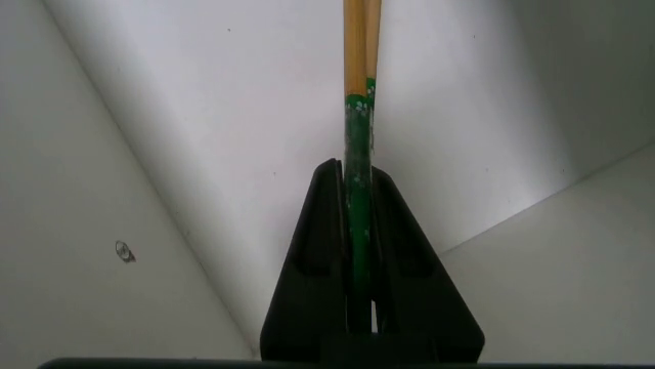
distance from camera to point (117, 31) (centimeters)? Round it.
In this image, the depth of point (117, 31) is roughly 19cm.

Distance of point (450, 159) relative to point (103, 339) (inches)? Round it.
The Euclidean distance from point (103, 339) to point (450, 159) measures 7in.

